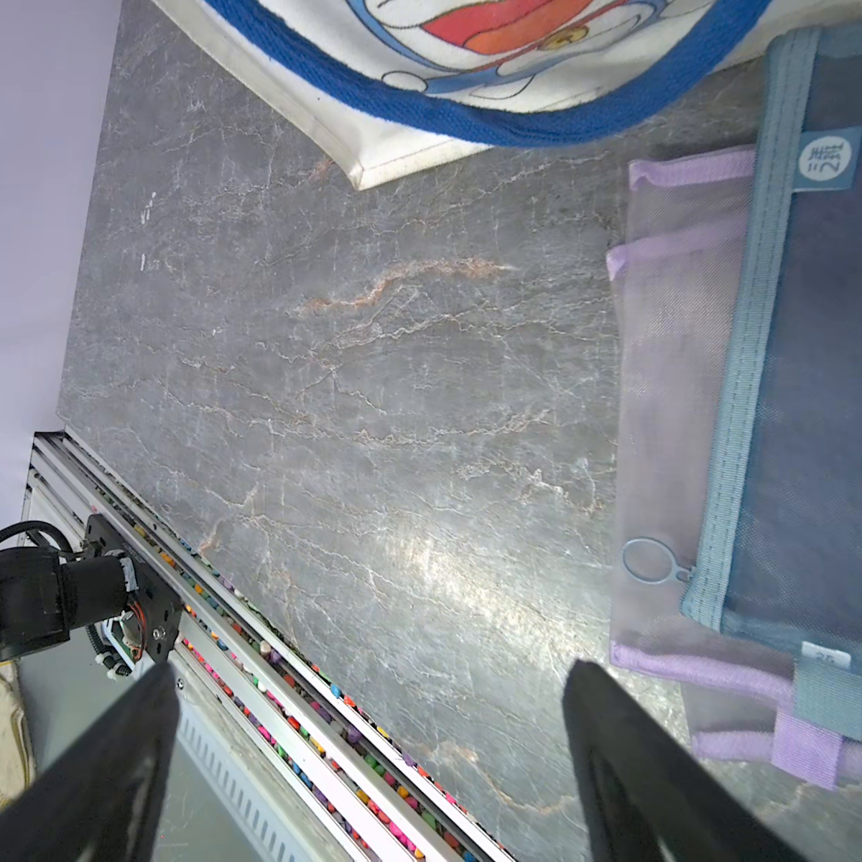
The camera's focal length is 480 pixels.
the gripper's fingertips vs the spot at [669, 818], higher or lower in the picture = higher
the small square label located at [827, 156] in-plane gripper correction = right by 178mm, up by 89mm
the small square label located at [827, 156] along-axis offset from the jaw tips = 150mm
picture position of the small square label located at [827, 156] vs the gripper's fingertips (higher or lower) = higher
